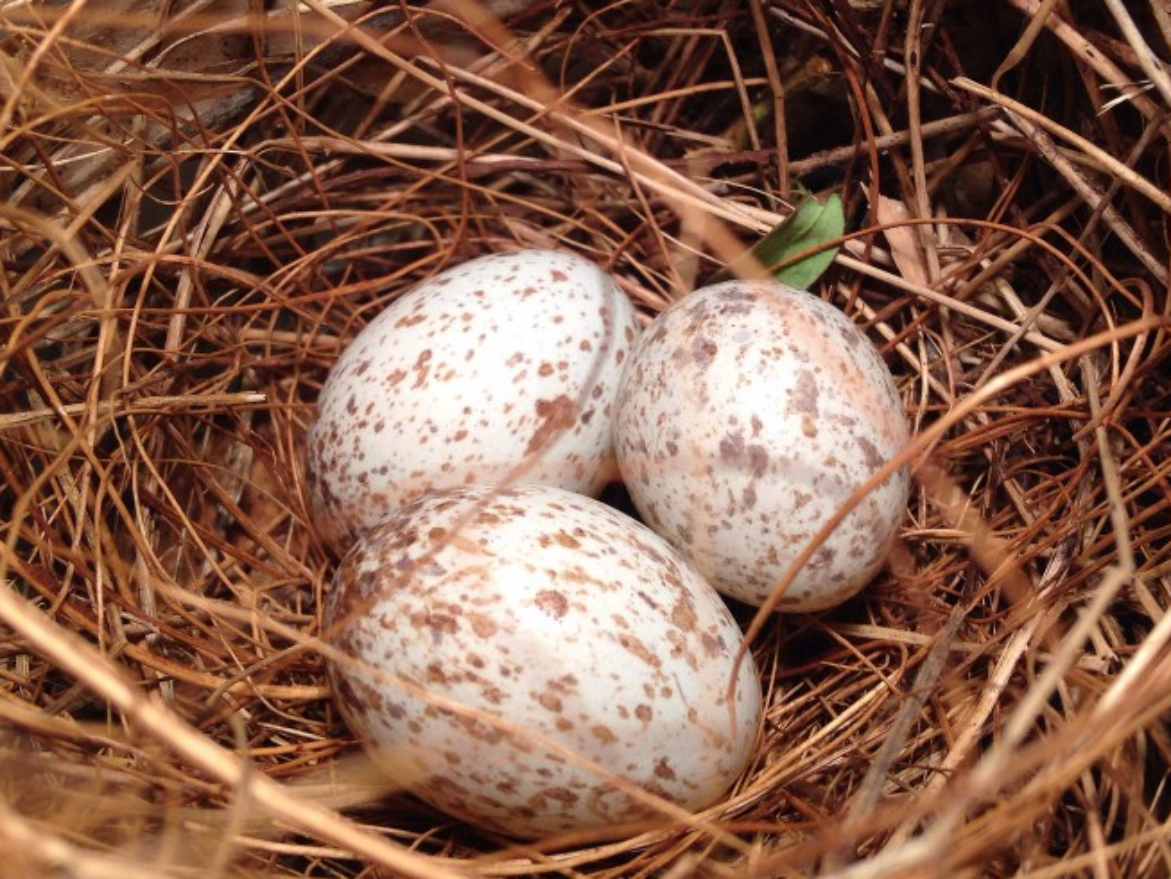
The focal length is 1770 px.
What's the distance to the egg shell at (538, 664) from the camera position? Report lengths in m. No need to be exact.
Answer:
Estimated at 0.10 m.
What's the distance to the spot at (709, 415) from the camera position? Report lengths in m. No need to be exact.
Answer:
Estimated at 0.11 m.
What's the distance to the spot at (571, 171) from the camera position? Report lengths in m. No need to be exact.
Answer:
Estimated at 0.13 m.
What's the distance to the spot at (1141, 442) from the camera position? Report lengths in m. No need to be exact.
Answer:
Estimated at 0.11 m.
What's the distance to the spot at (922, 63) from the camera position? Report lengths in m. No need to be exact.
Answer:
Estimated at 0.12 m.
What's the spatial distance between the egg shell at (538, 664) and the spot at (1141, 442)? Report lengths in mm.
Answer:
Approximately 42 mm.
